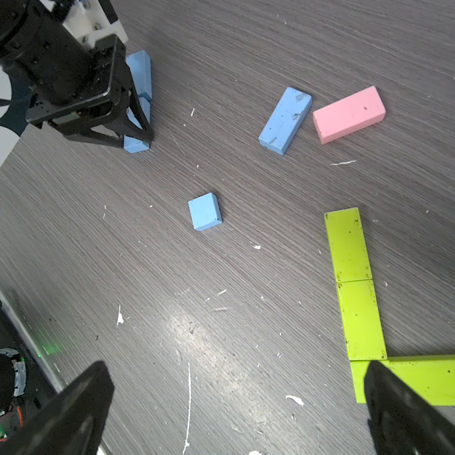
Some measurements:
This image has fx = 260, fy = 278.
Question: Is the light blue block at (289, 114) found on the right side of the jaws from the camera's view?
A) Yes
B) No
Answer: A

Question: Is the pink block at (359, 111) found on the right side of the jaws from the camera's view?
A) Yes
B) No
Answer: A

Question: Is the short light blue brick at (139, 61) found on the right side of the jaws from the camera's view?
A) No
B) Yes
Answer: A

Question: Tell me whether the light blue block at (289, 114) is above or below the gripper axis in the wrist view, and how far.
A) up by 2.4 inches
B) down by 2.4 inches
Answer: A

Question: What is the remaining forward travel for the fingers to reach the light blue block at (289, 114)?
A) 27.5 inches
B) 8.8 inches
C) 15.6 inches
Answer: B

Question: Tell me how far into the scene the short light blue brick at (139, 61) sits, measured from the camera.
A) 3.1 inches
B) 28.7 inches
C) 6.5 inches
D) 13.6 inches
Answer: D

